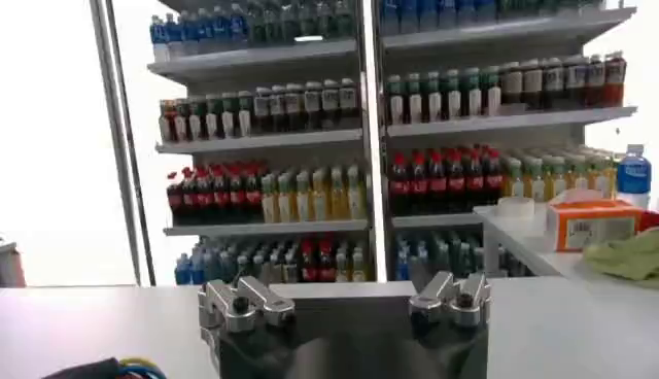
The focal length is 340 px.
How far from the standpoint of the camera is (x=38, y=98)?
7.239 feet

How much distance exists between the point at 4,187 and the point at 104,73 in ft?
3.727

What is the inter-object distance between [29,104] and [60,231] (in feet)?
2.827

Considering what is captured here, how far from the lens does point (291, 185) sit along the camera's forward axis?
1.427 metres

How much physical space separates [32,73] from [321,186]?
2.193m

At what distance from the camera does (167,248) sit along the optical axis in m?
2.261

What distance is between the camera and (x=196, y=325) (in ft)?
1.716

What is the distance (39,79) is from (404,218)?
8.165ft

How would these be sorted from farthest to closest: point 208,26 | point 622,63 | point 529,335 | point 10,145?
point 10,145 > point 208,26 > point 622,63 > point 529,335

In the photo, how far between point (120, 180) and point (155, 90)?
0.620 m

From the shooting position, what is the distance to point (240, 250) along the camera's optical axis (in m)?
1.568

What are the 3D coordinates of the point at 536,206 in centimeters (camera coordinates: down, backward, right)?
(3.3, -109.2, 65.6)

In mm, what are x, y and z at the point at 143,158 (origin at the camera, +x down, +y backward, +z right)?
(-245, -2192, -1228)

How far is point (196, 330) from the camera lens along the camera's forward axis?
0.509 m

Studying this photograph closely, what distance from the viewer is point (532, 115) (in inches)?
48.50

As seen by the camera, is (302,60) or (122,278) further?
(122,278)

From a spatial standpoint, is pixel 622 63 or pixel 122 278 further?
pixel 122 278

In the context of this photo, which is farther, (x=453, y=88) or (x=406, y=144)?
(x=406, y=144)

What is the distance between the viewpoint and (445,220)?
51.04 inches

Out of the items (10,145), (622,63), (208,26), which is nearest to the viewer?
(622,63)

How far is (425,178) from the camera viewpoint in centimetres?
133.2

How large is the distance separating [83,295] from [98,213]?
1.964 m

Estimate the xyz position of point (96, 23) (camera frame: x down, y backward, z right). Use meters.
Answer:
(-1.057, -2.065, -1.452)
